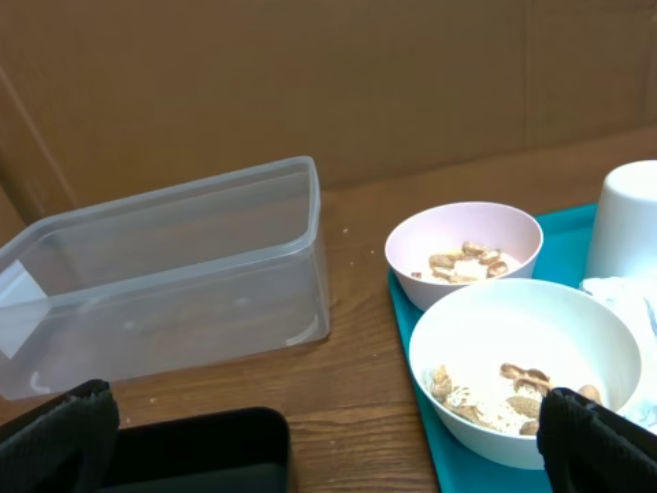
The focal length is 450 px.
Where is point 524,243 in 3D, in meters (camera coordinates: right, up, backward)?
(0.158, 0.003, -0.356)

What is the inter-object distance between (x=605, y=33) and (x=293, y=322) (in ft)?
1.608

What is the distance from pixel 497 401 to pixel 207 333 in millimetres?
214

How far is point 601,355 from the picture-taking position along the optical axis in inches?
9.94

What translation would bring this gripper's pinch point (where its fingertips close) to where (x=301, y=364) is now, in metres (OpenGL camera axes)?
(-0.020, -0.057, -0.248)

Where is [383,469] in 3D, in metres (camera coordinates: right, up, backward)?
(0.032, -0.128, -0.255)

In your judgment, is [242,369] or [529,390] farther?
[242,369]

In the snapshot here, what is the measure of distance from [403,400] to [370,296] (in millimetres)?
118

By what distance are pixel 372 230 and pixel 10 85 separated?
0.507 m

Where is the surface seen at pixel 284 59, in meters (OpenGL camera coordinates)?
(-0.054, 0.227, -0.539)

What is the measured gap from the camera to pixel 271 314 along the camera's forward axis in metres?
0.339

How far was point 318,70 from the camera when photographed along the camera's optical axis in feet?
1.784

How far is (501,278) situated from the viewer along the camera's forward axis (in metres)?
0.283

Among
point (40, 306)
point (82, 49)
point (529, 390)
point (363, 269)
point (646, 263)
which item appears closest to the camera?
point (529, 390)

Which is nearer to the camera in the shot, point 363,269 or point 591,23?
point 363,269

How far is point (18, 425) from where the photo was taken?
7.0 centimetres

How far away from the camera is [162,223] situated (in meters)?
0.474

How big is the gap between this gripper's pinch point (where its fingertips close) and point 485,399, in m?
0.202

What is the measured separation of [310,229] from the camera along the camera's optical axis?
0.313 m

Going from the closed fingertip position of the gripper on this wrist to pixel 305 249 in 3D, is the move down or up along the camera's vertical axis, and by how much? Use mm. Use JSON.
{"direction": "up", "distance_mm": 32}

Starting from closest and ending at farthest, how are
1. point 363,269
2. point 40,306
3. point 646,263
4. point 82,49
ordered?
point 646,263 < point 40,306 < point 363,269 < point 82,49

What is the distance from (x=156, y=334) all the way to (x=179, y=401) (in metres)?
0.054

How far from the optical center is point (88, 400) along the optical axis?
8.5 cm

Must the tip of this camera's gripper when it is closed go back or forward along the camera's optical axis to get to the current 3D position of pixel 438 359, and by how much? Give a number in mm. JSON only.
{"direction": "forward", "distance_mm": 186}

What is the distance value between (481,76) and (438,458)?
0.455 m

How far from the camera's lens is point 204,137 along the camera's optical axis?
1.955 feet

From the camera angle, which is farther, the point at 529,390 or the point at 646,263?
the point at 646,263
